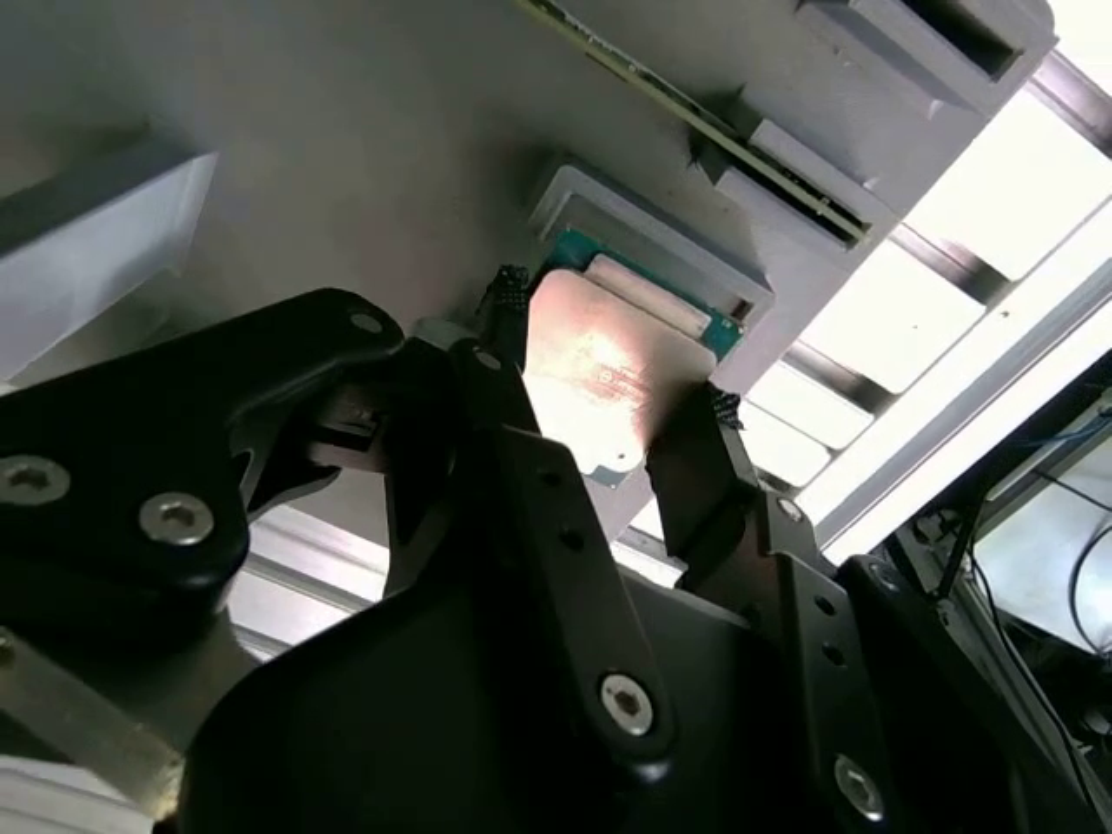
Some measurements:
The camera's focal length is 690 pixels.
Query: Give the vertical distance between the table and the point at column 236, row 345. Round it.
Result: 8 centimetres
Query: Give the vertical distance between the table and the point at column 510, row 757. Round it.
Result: 13 centimetres
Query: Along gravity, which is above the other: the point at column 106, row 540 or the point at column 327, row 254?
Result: The point at column 106, row 540
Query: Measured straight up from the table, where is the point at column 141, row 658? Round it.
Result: 12 centimetres
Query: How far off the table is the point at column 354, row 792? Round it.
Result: 13 centimetres
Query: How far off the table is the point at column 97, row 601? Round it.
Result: 12 centimetres
